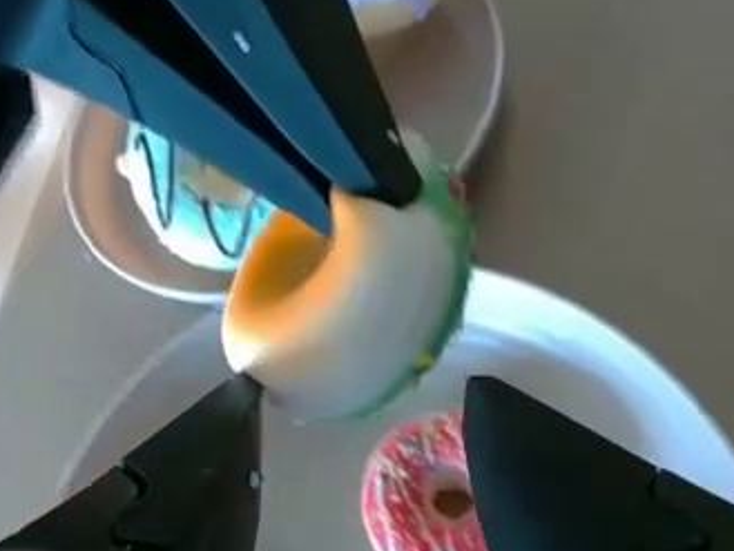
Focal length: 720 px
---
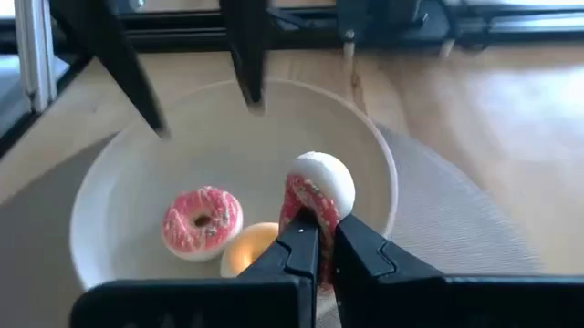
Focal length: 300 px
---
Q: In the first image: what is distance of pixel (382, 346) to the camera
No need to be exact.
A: 10 cm
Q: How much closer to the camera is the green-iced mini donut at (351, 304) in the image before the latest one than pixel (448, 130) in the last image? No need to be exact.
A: 16 cm
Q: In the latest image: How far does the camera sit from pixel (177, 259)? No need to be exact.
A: 19 cm
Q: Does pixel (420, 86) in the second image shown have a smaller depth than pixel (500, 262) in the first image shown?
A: no
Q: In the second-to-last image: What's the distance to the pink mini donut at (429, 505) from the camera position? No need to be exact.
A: 20 cm
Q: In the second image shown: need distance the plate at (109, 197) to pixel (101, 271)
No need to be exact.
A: 6 cm
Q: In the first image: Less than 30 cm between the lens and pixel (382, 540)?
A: yes
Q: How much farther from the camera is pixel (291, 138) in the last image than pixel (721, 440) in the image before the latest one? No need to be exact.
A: 6 cm
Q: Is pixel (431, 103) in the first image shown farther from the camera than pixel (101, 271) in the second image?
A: yes
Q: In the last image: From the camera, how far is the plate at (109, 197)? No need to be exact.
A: 21 cm
